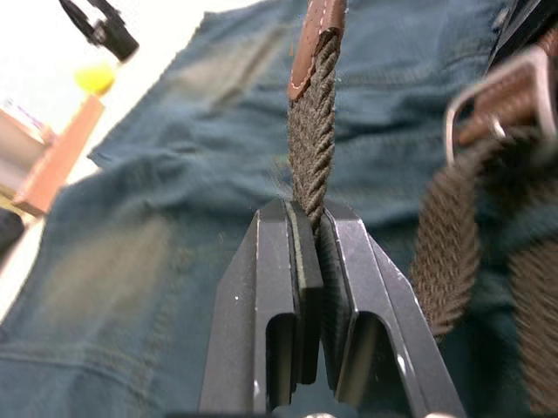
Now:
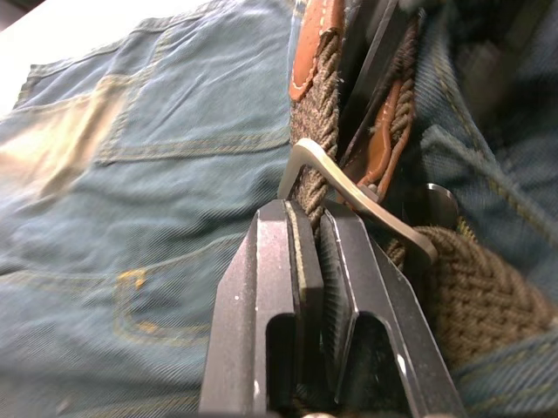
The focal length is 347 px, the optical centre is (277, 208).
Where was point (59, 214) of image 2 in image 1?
[226, 121]
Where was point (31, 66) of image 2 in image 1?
[205, 14]
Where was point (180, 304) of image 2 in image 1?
hidden
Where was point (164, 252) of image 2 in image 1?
hidden
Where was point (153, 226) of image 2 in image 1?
hidden
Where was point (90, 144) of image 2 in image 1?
[253, 73]
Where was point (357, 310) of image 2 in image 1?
on the gripper
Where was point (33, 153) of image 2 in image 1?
[203, 79]
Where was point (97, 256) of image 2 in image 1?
[255, 146]
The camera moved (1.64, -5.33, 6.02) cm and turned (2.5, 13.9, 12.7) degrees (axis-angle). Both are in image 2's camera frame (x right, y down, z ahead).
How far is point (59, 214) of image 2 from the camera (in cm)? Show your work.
In image 1: (226, 121)
Lens distortion: small
With the camera's turn undone = (226, 121) rotated by (-2.5, -13.9, -12.7) degrees = (119, 155)
Disparity in x = 119 - 59 = 60 px
Pixels from centre = 119 - 277 = -158 px
Depth = (focal length * move right - pixels from centre * move ahead) / disparity = (347 * 1.64 - (-158) * 6.02) / 60 = (569.08 - (-951.16)) / 60 = 1520.24 / 60 = 25.3 cm
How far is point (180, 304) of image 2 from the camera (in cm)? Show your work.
In image 1: hidden, so can't triangulate
Depth by eye ~ 16.3 cm
